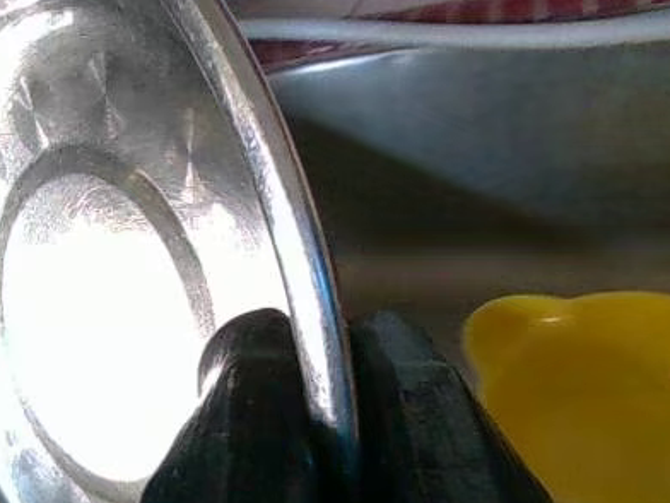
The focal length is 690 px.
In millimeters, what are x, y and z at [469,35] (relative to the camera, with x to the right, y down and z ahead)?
(57, -94, 310)

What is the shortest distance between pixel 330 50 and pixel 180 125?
0.779 ft

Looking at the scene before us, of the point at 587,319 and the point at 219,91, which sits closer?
the point at 219,91

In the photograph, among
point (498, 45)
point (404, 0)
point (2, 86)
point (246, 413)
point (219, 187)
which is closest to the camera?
point (246, 413)

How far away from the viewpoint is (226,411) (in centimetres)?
6.7

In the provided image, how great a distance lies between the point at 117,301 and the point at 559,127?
0.245 metres

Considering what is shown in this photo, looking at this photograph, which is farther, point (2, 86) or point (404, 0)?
point (404, 0)

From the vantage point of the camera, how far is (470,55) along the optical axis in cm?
31.5

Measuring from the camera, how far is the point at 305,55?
0.352m

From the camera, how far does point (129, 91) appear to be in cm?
12.6

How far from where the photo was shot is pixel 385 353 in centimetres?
7.4

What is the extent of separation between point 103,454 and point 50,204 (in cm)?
5.9

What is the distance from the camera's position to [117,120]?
0.429ft

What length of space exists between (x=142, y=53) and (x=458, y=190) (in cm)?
26.6

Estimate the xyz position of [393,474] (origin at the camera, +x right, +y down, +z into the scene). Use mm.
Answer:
(5, 21, 63)

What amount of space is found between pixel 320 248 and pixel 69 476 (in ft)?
0.410

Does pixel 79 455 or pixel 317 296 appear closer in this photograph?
pixel 317 296

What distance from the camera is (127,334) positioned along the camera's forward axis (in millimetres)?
139

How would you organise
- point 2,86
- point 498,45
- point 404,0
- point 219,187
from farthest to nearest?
point 404,0 → point 498,45 → point 2,86 → point 219,187

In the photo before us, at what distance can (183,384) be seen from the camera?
5.15 inches

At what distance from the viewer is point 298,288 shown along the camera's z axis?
0.070 meters

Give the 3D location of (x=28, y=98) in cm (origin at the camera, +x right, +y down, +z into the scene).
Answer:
(-6.7, -3.4, 14.4)

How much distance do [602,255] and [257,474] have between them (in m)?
0.329
